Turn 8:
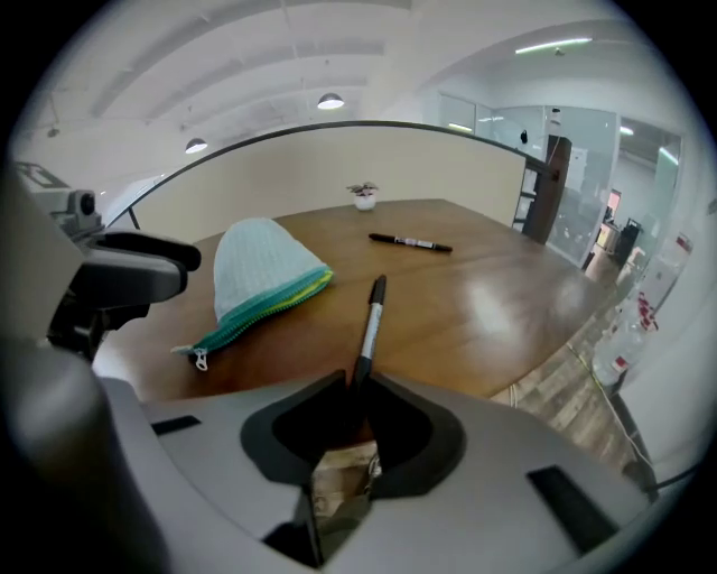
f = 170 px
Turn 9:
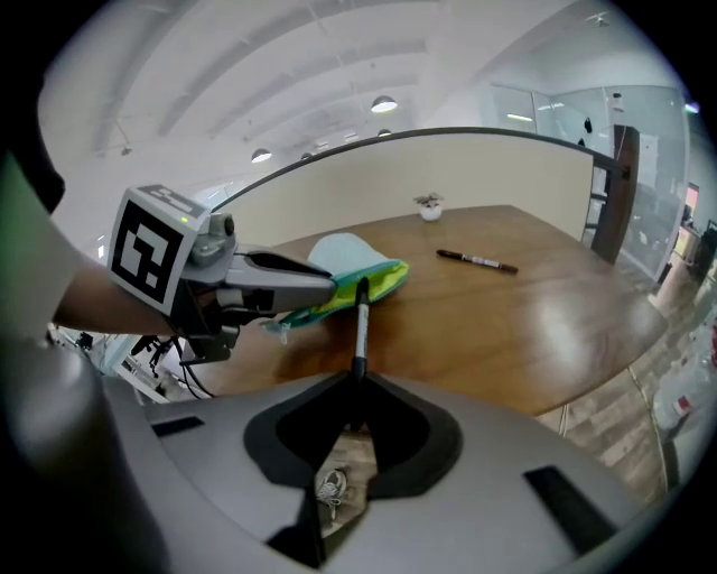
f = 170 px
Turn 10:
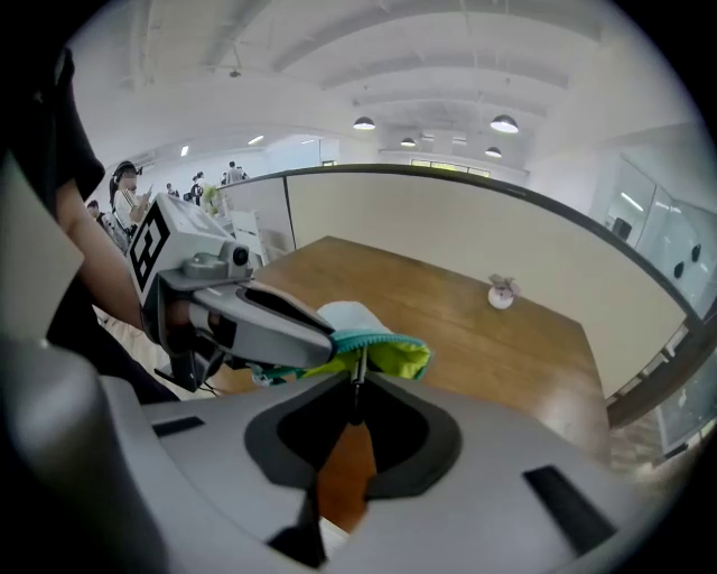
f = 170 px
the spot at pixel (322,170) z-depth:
58.2 cm
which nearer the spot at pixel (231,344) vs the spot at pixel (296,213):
the spot at pixel (231,344)
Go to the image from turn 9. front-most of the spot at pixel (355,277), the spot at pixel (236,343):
the spot at pixel (355,277)
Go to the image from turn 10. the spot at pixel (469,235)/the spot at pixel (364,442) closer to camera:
the spot at pixel (364,442)
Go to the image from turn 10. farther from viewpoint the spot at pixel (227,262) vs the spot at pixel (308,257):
the spot at pixel (308,257)
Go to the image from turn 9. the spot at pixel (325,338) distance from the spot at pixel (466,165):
65.3 cm
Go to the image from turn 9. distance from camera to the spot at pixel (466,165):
43.5 cm
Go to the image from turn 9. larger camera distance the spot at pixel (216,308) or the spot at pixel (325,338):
the spot at pixel (325,338)
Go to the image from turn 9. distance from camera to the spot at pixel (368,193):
53.8 cm
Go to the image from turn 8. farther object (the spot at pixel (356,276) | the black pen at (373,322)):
the spot at pixel (356,276)
